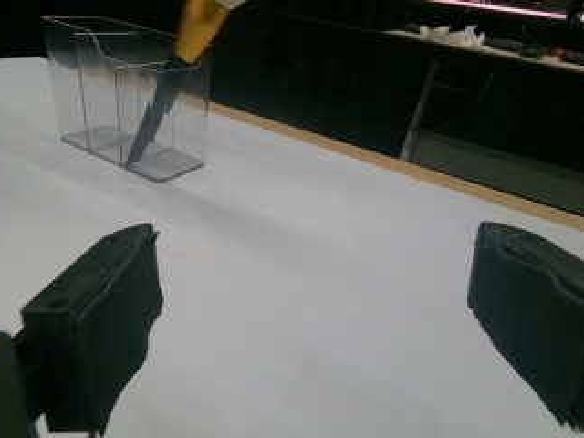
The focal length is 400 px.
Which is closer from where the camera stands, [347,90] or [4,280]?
[4,280]

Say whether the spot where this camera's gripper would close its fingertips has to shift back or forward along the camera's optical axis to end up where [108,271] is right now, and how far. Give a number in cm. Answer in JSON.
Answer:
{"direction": "back", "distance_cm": 4.2}

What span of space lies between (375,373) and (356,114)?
5.704 feet

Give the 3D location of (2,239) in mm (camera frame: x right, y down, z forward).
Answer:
(-167, 12, 222)

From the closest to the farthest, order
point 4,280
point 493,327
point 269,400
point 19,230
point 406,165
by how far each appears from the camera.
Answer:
point 493,327 < point 269,400 < point 4,280 < point 19,230 < point 406,165

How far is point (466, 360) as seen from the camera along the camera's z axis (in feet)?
0.665

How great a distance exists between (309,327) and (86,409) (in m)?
0.151

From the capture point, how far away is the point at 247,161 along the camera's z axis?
0.376 metres

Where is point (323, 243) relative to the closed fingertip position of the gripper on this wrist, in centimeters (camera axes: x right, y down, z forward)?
(1.6, 1.0, 16.2)

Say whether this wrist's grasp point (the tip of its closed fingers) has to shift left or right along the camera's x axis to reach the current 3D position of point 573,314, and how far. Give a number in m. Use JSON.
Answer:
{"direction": "right", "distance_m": 0.044}

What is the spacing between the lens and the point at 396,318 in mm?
221

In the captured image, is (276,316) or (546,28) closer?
(276,316)

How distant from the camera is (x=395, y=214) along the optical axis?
1.082 ft

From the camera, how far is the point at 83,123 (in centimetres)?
32.6

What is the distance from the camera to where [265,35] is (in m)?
1.492

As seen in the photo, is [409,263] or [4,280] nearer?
[4,280]

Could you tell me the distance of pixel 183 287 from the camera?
8.42 inches

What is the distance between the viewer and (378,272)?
256 millimetres

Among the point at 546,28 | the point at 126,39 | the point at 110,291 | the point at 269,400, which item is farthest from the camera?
the point at 546,28

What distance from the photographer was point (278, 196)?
325mm

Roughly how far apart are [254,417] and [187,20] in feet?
0.836

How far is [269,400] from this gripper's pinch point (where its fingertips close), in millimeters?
88

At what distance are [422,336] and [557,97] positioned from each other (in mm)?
1670

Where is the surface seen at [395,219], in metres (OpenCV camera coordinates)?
(0.083, 0.001, 0.321)

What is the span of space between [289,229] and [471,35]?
1163mm

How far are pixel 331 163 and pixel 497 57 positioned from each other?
0.810 m

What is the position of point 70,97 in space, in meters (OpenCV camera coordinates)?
(-0.184, -0.101, 0.323)
